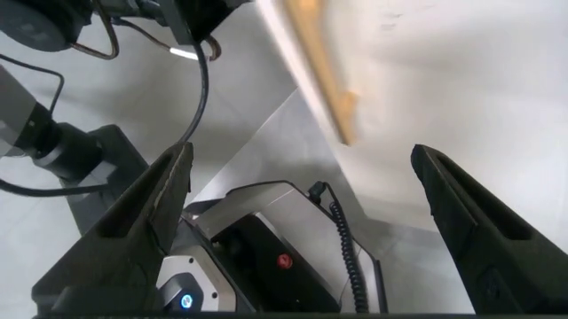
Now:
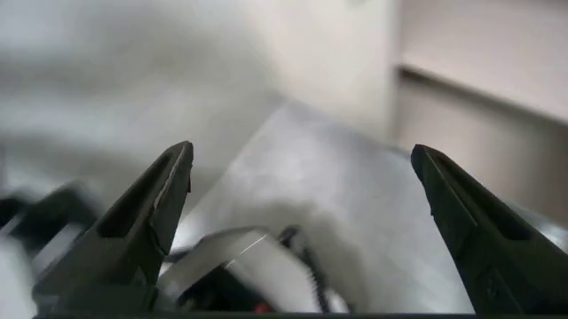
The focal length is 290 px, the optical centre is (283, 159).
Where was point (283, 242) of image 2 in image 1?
[310, 197]
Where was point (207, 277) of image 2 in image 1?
[235, 225]
